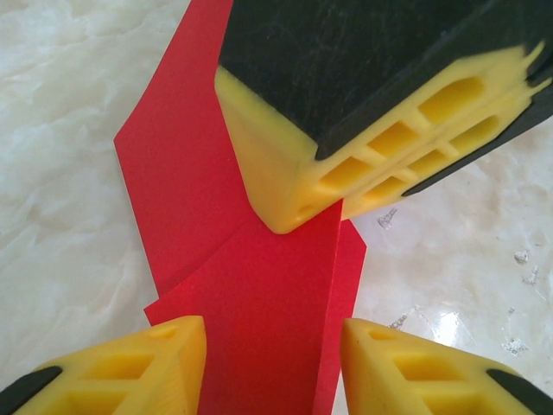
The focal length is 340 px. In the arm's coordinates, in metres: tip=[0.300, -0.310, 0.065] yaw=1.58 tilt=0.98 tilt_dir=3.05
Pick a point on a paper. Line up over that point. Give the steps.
Paper: pixel (242, 285)
Going straight down, the gripper lands at: (273, 334)
Error right in the picture ≈ -0.009 m
Error up in the picture ≈ 0.014 m
Picture right, in the arm's axes = (cos(yaw), sin(yaw)) = (cos(1.58), sin(1.58)) = (-0.009, 1.000)
Picture up, in the arm's axes = (-sin(yaw), cos(yaw)) = (-1.000, -0.009)
Move = error right × picture right + error up × picture up = -0.009 × (-0.009, 1.000) + 0.014 × (-1.000, -0.009) = (-0.014, -0.009) m
Goal = tip + move = (0.300, -0.310) + (-0.014, -0.009) = (0.286, -0.319) m
Length of the move = √((-0.014)² + (-0.009)²) = 0.017 m
Lined up already (within 0.02 m)? 0.017 < 0.02, so yes
